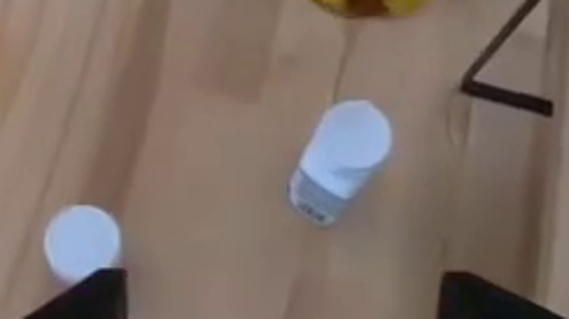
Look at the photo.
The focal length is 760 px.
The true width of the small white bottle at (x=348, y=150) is 3.7 cm.
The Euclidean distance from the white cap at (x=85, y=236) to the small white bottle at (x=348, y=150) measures 14.4 cm.
